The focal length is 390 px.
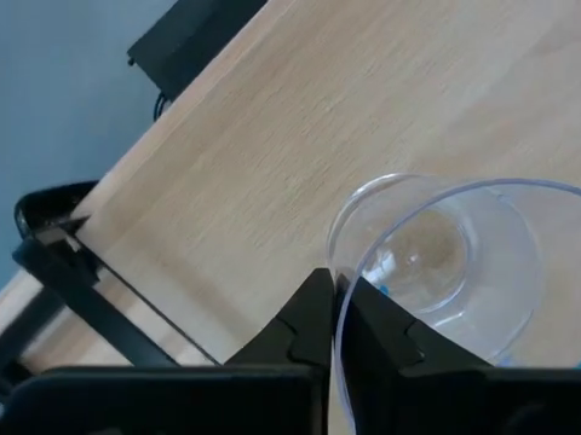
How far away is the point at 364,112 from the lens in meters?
0.154

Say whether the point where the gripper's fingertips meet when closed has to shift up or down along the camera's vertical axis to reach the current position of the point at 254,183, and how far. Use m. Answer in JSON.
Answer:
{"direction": "up", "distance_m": 0.034}

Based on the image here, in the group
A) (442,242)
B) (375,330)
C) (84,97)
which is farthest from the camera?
(84,97)

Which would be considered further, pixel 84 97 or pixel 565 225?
pixel 84 97

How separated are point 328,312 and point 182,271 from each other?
104 mm

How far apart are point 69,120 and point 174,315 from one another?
45.46 inches

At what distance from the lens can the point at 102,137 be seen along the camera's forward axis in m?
1.129

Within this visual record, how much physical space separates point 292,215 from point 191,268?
1.89 inches

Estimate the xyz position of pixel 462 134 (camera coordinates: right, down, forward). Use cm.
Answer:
(6.9, -3.3, 15.5)

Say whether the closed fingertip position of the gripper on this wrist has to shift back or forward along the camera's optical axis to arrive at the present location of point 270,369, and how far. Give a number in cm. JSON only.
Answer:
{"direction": "back", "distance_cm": 7.3}

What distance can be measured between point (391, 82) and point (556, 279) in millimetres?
111

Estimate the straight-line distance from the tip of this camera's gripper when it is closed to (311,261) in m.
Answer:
0.056

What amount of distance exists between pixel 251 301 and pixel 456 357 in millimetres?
117

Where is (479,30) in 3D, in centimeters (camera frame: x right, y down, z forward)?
(7.3, -7.2, 14.7)

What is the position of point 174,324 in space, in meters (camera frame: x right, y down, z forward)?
(-0.050, 0.047, 0.172)

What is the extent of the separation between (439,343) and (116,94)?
3.992 ft

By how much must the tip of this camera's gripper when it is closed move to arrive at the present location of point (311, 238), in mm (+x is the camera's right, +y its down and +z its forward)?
(-5, -11, 55)

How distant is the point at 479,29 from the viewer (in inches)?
5.78

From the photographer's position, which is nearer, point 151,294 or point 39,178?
point 151,294

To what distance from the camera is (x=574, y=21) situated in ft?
0.476

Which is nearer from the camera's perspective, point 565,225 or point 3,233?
point 565,225

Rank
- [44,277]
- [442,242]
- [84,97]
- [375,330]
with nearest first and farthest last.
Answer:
[375,330]
[44,277]
[442,242]
[84,97]

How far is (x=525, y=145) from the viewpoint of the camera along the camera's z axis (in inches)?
6.10

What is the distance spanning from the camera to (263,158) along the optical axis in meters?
0.157

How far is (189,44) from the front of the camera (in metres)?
0.630

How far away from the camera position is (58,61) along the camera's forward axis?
1.094 m

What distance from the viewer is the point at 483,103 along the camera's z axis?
0.152m
